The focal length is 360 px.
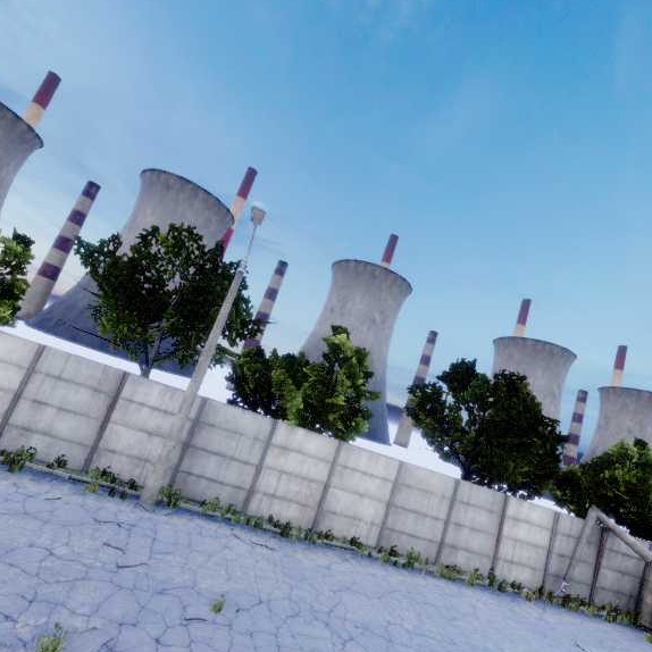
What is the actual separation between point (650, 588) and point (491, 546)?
7.77 m

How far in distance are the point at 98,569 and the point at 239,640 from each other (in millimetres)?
3496

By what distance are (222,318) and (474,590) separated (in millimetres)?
14492

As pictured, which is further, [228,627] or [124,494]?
[124,494]

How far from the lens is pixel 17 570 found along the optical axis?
23.5 ft

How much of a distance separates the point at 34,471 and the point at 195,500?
5.15 m

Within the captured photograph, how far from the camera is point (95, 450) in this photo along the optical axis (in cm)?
1301

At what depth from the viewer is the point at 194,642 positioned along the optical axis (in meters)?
6.77

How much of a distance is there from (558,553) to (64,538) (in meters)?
20.1

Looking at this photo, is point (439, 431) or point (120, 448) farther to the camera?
point (439, 431)

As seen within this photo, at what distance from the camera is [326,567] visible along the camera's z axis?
38.4 ft

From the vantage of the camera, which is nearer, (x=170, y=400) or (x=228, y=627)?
(x=228, y=627)

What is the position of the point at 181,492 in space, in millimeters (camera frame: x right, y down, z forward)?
(-5235, 6109, 13137)

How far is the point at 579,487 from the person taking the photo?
23.2 metres

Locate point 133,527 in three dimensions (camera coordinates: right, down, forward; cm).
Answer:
(-543, 576, 1025)

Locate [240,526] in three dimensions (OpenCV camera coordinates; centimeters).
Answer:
(-297, 706, 1253)

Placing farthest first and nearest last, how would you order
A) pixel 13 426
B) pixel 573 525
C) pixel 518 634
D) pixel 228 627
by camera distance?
1. pixel 573 525
2. pixel 13 426
3. pixel 518 634
4. pixel 228 627

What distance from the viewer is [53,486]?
1113 cm

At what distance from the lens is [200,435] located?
13864 millimetres

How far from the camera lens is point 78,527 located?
9366 millimetres

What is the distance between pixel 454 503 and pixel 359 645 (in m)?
9.32

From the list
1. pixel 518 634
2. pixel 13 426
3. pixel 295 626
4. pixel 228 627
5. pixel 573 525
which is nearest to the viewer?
pixel 228 627

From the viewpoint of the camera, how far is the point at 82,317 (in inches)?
2998
